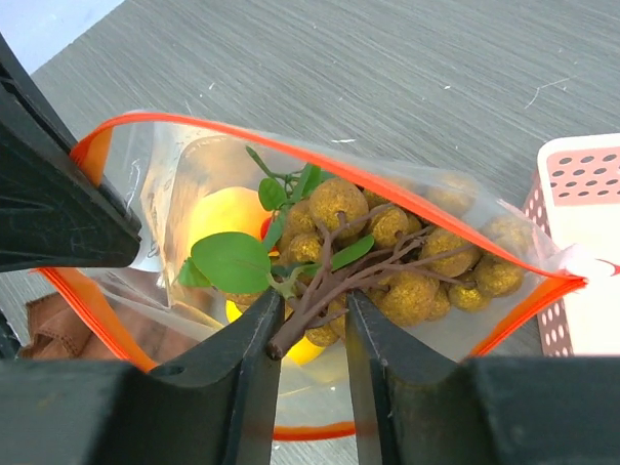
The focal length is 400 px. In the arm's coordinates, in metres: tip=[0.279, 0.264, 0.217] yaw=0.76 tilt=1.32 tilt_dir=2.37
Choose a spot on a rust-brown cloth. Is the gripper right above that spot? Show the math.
Rust-brown cloth: pixel (59, 333)
Spot straight below the gripper: (313, 296)
Gap right in the image ≈ -0.227 m
Gap up in the image ≈ 0.027 m, ignoring height (the point only appears below the landing spot because of the viewpoint)
Image right, in the arm's axes = (cos(yaw), sin(yaw)) = (cos(0.76), sin(0.76)) = (0.725, 0.689)
Image up, in the arm's axes = (-sin(yaw), cos(yaw)) = (-0.689, 0.725)
Move = gap right × image right + gap up × image up = -0.227 × (0.725, 0.689) + 0.027 × (-0.689, 0.725) = (-0.183, -0.137) m
New position = tip + move = (0.279, 0.264) + (-0.183, -0.137) = (0.096, 0.127) m
Length of the move = √((-0.183)² + (-0.137)²) = 0.229 m
Lined up (within 0.02 m)? 0.229 ≥ 0.02, so no
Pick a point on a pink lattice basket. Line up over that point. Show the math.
Pink lattice basket: pixel (592, 203)
Spot straight below the gripper: (313, 296)
Gap right in the image ≈ 0.207 m
Gap up in the image ≈ 0.133 m
Image right, in the arm's axes = (cos(yaw), sin(yaw)) = (cos(0.76), sin(0.76)) = (0.725, 0.689)
Image up, in the arm's axes = (-sin(yaw), cos(yaw)) = (-0.689, 0.725)
Move = gap right × image right + gap up × image up = 0.207 × (0.725, 0.689) + 0.133 × (-0.689, 0.725) = (0.058, 0.239) m
New position = tip + move = (0.279, 0.264) + (0.058, 0.239) = (0.337, 0.503) m
Length of the move = √(0.058² + 0.239²) = 0.246 m
Lined up to begin with (within 0.02 m)? 0.246 ≥ 0.02, so no
